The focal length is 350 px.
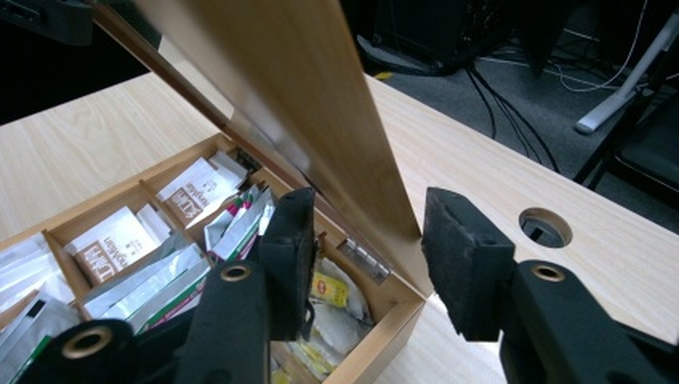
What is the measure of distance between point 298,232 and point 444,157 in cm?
36.0

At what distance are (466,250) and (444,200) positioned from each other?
0.02 metres

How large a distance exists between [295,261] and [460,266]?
3.6 centimetres

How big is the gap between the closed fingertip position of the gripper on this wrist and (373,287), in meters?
0.12

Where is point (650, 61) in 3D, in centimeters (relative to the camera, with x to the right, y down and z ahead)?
(129.3, -54.3, 142.7)

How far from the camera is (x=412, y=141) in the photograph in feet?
1.40

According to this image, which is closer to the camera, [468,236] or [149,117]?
[468,236]

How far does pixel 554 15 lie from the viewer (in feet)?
4.58

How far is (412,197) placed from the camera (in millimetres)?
366

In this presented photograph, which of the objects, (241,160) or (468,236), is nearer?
(468,236)

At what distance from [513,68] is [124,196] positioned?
6.480 feet

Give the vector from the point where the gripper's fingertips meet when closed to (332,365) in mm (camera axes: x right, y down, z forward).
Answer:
(-13, 97, 99)

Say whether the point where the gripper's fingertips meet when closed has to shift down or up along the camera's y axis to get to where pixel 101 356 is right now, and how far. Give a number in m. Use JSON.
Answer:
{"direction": "down", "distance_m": 0.016}

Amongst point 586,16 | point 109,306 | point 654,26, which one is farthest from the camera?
point 586,16

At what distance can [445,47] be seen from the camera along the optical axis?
5.246 ft

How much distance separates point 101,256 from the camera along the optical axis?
254 mm

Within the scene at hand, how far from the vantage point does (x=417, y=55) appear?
5.641 ft

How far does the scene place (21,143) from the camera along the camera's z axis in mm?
416

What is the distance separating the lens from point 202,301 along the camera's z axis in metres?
0.06

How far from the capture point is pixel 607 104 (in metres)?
1.53

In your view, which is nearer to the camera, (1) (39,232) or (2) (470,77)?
(1) (39,232)

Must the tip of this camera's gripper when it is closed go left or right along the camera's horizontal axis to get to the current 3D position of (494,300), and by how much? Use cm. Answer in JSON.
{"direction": "right", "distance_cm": 2.4}

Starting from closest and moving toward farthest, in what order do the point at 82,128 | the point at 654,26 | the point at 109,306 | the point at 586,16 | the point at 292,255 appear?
the point at 292,255
the point at 109,306
the point at 82,128
the point at 654,26
the point at 586,16

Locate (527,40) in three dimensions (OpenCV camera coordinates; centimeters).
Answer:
(91.6, -73.6, 166.6)

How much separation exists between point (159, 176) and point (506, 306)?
281mm

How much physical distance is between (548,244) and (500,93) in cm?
151.2

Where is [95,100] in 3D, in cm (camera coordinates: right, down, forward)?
(-33.6, -12.9, 47.7)
